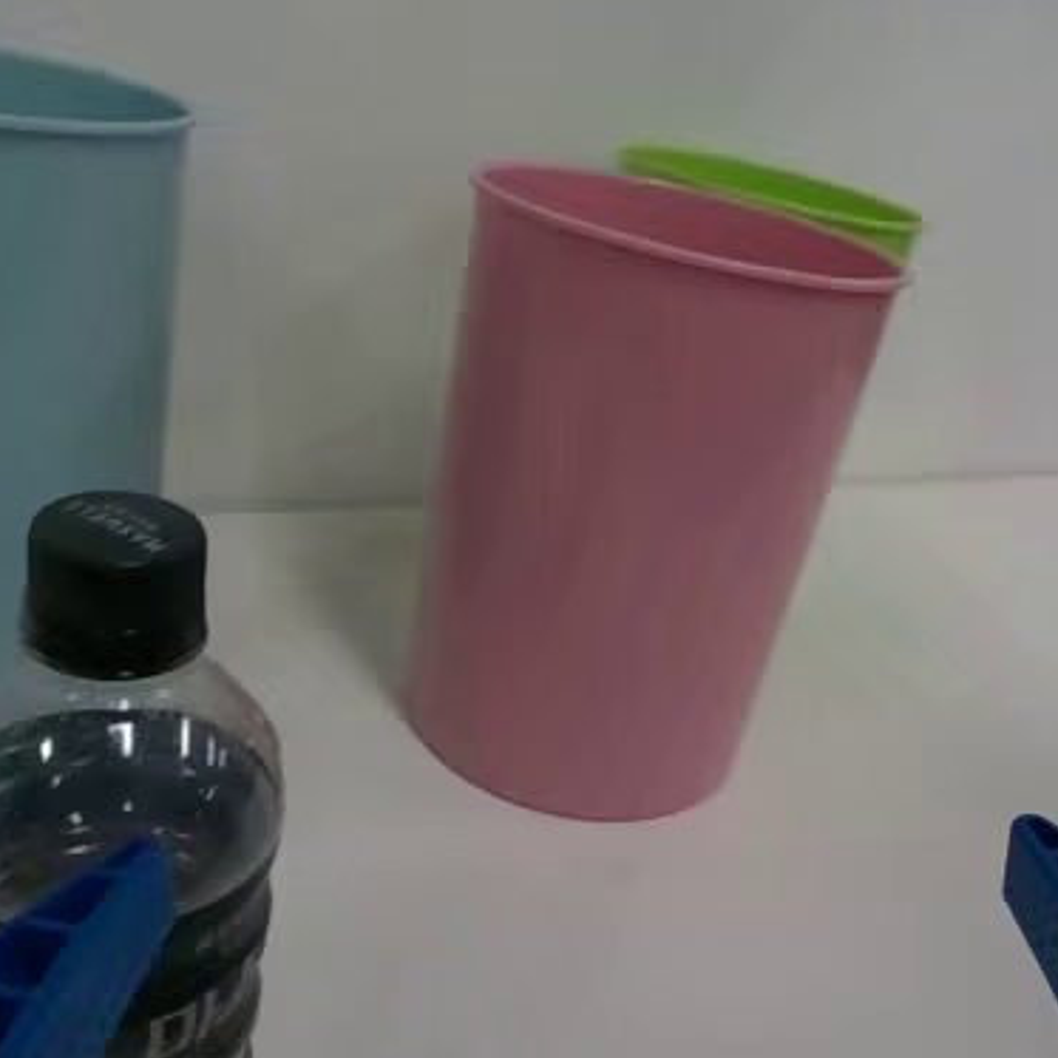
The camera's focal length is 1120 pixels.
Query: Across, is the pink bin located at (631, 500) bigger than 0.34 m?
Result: No.
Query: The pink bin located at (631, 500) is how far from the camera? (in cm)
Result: 37.5 cm.
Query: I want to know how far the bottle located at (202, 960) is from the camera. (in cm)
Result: 21.4 cm.
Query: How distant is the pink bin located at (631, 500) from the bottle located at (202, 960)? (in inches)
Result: 8.1 in.
